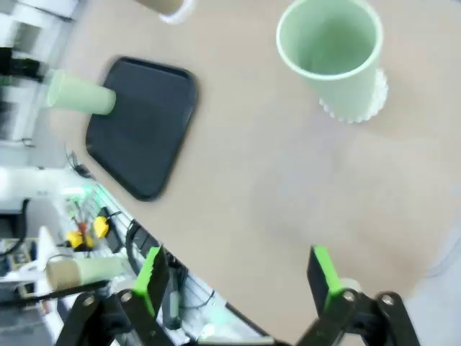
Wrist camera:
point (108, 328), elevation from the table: 28.5cm
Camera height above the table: 34.3cm
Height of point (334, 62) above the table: 5.1cm
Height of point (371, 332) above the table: 23.2cm
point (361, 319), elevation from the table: 23.3cm
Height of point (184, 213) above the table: 0.0cm
